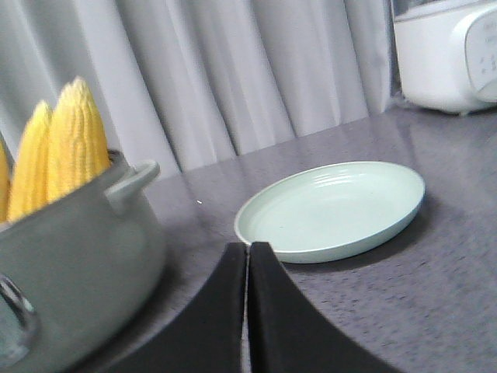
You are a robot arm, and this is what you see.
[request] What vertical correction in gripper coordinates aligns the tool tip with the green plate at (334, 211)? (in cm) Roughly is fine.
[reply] down by 12
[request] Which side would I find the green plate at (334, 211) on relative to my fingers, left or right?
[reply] right
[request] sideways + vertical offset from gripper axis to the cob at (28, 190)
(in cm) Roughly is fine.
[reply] left by 24 and down by 10
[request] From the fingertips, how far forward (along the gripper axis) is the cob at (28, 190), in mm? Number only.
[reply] 295
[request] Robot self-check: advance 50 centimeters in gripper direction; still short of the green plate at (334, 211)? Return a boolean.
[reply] false
